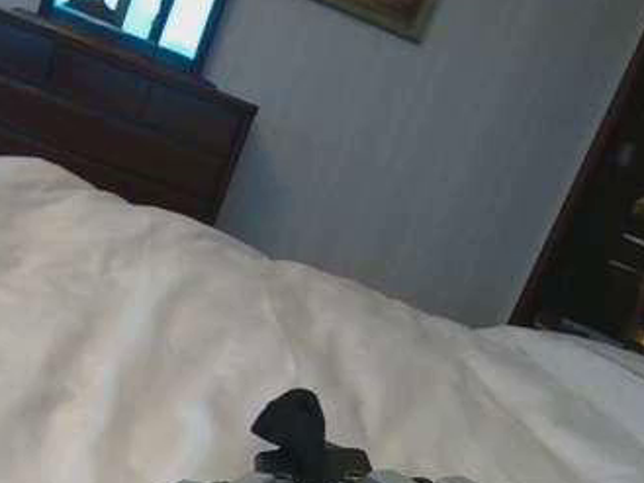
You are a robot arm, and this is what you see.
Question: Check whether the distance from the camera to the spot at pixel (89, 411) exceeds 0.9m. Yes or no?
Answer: No.

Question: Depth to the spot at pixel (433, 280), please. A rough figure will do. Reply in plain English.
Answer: It's roughly 3.7m from the lens.

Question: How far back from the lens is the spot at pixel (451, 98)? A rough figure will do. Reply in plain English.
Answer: Roughly 3.6m.

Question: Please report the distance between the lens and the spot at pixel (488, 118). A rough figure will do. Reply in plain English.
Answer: About 3.6m from the camera.

